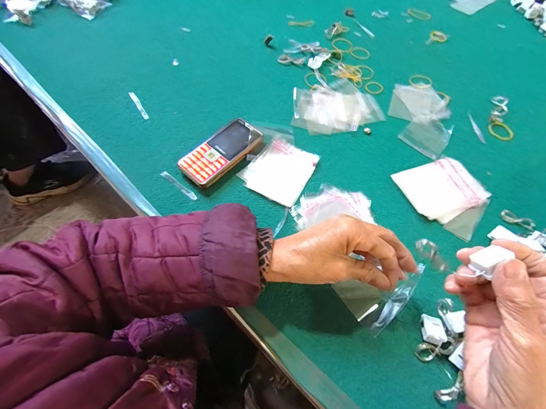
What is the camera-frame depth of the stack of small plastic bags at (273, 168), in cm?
37.0
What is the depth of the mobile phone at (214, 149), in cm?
37.4
